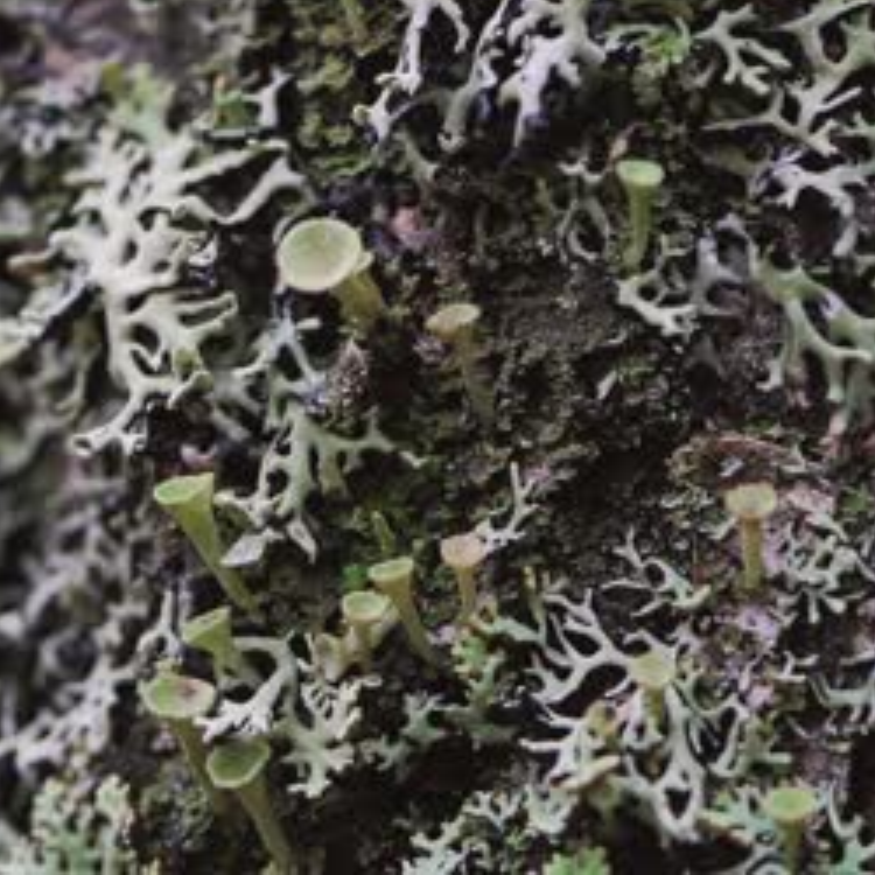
1. The spot at (869, 362) — depth?
Estimated at 20.5 cm.
2. Please report the distance between the lens and the spot at (474, 316).
About 20.9 cm from the camera.
3. Under 10 cm from the camera, the moss sprout at (187, 722)? (yes/no)
No.
